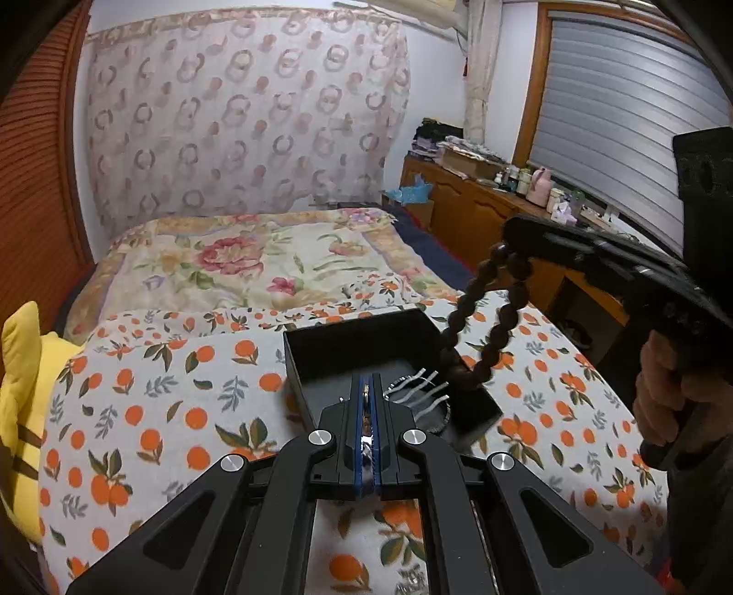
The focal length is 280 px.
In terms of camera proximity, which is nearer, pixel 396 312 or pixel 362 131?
pixel 396 312

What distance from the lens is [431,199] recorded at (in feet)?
6.086

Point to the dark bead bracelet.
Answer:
(481, 321)

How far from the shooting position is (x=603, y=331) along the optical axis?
44.26 inches

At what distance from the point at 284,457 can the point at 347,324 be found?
0.166 m

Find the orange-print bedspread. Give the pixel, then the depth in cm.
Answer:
(151, 403), 18.9 cm

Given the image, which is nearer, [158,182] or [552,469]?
[552,469]

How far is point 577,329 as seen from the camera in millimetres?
1282

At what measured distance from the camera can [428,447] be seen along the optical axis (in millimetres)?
73

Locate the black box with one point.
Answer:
[348, 348]

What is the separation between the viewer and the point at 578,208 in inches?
47.44

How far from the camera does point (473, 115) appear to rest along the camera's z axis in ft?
5.239

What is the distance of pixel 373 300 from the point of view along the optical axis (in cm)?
68.3

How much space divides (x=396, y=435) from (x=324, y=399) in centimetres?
15.9

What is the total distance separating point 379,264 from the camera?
0.991 metres

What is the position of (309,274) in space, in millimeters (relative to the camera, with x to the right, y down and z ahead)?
(-183, -118, 892)

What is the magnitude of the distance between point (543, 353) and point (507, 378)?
0.303 ft

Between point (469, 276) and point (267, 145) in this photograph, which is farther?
point (267, 145)

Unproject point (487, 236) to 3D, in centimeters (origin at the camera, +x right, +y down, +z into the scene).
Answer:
(70.2, -43.7, 149.4)

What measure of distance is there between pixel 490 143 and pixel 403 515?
2.261 metres
